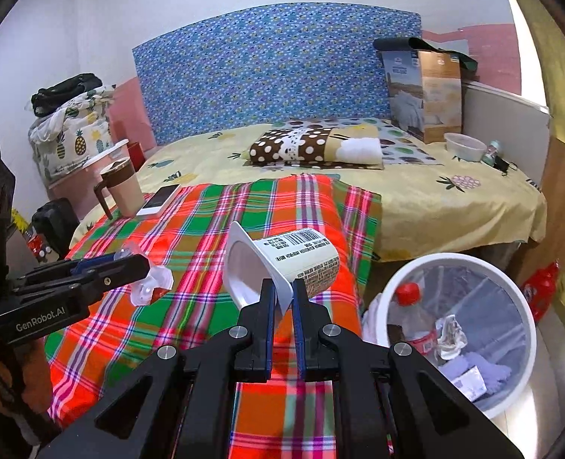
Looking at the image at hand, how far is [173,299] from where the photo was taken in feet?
0.662

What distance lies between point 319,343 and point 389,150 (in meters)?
0.717

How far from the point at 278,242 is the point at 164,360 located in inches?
3.56

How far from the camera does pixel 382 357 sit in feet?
0.221

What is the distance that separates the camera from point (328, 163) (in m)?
0.563

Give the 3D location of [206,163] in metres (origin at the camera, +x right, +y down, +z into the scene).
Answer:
(-0.243, -0.213, 0.691)

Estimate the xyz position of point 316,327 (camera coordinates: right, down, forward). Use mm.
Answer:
(13, 37, 83)

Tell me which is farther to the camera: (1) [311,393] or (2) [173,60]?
(2) [173,60]

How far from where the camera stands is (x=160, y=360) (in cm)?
5.9

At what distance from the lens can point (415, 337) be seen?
0.169 meters

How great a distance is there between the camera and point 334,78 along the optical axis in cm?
83.6

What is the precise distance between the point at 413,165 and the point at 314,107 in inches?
22.67

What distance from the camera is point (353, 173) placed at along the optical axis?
0.517 metres

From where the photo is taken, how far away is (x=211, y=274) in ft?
0.732

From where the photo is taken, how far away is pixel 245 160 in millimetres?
672

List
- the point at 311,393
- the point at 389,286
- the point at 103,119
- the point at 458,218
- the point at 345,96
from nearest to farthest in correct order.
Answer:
the point at 311,393, the point at 389,286, the point at 458,218, the point at 103,119, the point at 345,96

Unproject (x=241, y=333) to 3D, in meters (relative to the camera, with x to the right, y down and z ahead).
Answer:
(-0.015, 0.037, 0.077)

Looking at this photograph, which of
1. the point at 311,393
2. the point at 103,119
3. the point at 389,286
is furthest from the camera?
the point at 103,119

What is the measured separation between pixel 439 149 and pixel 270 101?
716 millimetres

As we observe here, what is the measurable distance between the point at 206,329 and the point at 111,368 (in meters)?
0.105

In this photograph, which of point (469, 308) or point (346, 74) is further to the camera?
point (346, 74)

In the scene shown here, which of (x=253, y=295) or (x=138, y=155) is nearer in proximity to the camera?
(x=253, y=295)

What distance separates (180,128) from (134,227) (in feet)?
2.771
